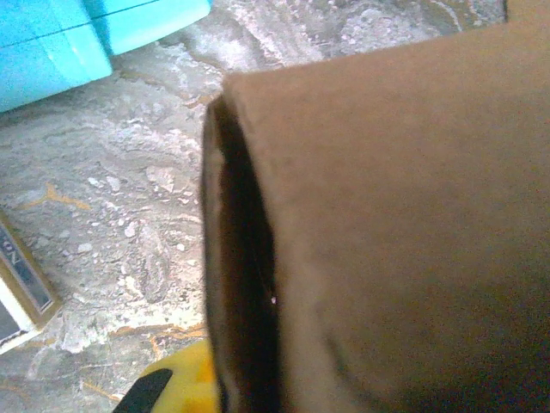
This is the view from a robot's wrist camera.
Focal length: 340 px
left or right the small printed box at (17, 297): left
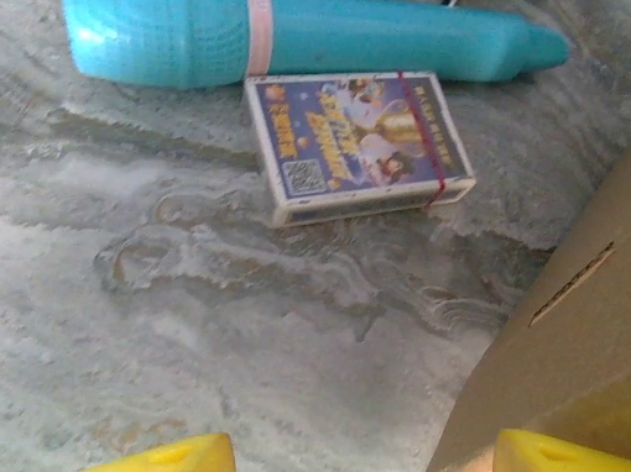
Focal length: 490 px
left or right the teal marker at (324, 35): left
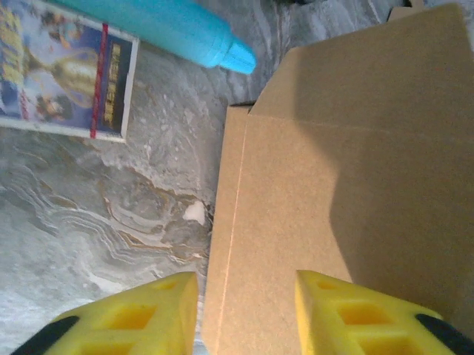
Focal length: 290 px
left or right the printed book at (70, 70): left
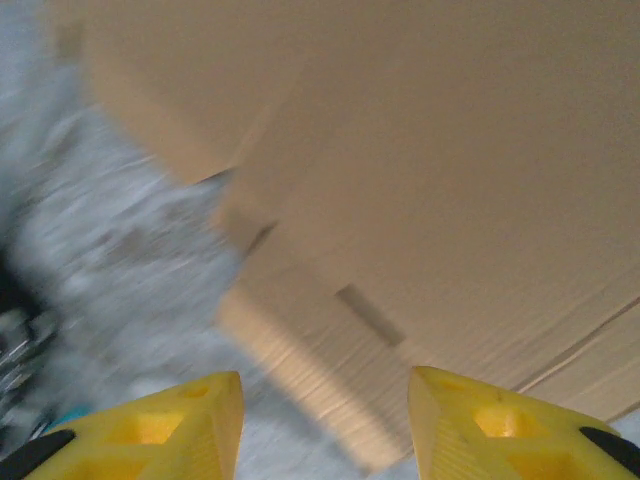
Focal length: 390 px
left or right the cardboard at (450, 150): right
